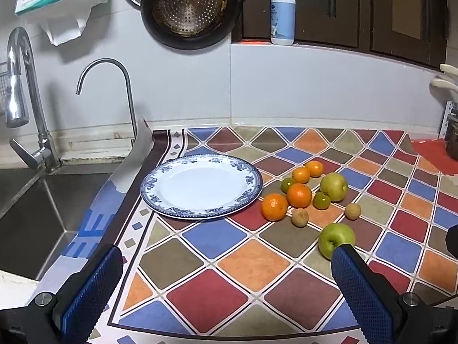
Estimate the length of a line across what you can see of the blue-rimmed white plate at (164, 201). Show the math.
Actual span ≈ 22.1 cm
Opposite edges: (141, 181), (261, 191)
Apparent span = √((261 - 141)² + (191 - 181)²) = 120 px
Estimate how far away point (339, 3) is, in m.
0.532
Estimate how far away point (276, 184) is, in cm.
46.3
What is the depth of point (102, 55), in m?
0.532
